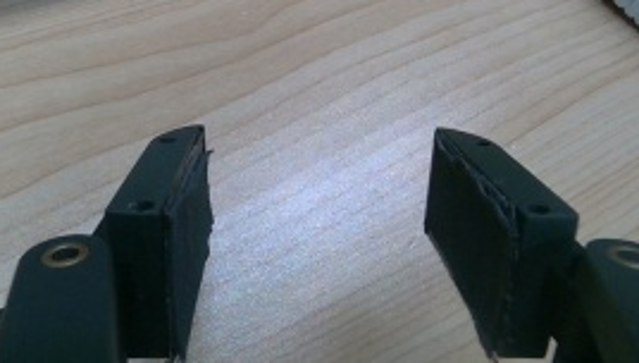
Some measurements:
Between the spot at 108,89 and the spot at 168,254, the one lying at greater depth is the spot at 108,89.
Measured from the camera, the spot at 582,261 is 7.5 centimeters away.
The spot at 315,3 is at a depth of 17.3 centimeters.
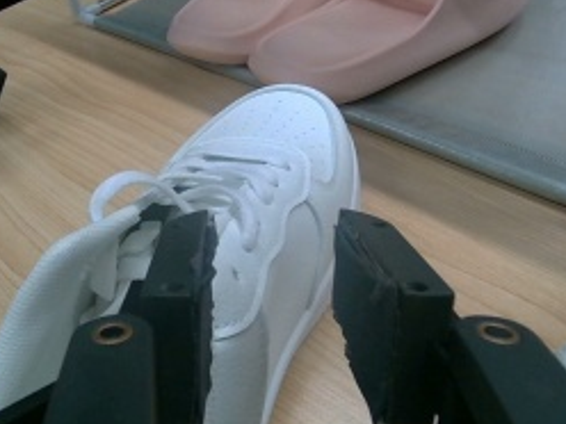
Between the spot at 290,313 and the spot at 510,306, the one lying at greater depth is the spot at 510,306.
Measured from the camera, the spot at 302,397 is 20.7 centimeters away.
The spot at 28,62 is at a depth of 42.4 centimeters.
